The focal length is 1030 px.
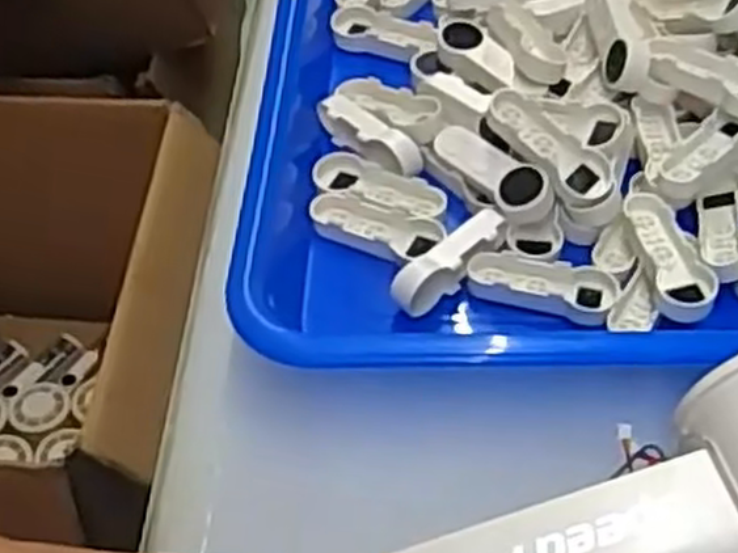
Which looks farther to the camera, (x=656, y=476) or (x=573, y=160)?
(x=573, y=160)

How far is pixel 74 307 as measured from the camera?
3.767 feet

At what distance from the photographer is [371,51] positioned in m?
0.42

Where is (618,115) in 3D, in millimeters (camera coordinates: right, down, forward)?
(87, -56, 356)

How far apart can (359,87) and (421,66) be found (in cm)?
2.5

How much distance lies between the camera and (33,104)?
37.13 inches

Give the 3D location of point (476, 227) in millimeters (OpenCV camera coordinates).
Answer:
(37, -16, 344)

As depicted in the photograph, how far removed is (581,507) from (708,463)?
0.04 metres

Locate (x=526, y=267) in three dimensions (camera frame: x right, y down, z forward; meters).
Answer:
(0.054, -0.003, 0.344)

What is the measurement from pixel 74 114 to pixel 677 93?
2.256 ft

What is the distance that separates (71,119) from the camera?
95.0cm

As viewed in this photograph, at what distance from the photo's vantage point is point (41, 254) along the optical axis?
112.3 centimetres

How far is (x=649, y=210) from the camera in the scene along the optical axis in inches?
13.51

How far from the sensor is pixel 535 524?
26.3 cm

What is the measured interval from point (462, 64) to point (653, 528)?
0.20m

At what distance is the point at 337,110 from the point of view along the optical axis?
384 millimetres

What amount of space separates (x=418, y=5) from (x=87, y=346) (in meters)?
0.80

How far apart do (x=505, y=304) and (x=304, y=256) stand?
2.97 inches

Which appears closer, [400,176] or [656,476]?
[656,476]

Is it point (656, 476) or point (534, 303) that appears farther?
point (534, 303)

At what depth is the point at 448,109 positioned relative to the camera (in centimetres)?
37.4
